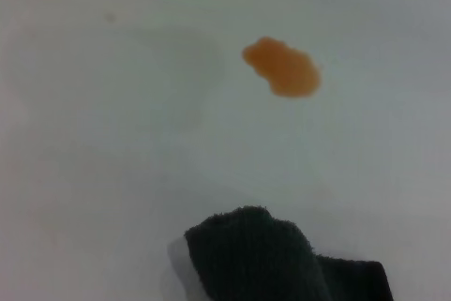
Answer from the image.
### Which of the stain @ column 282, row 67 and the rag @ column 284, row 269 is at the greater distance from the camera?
The stain.

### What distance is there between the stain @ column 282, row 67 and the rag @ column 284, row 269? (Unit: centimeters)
12.1 cm.

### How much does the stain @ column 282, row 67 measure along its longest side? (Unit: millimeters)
41 mm.

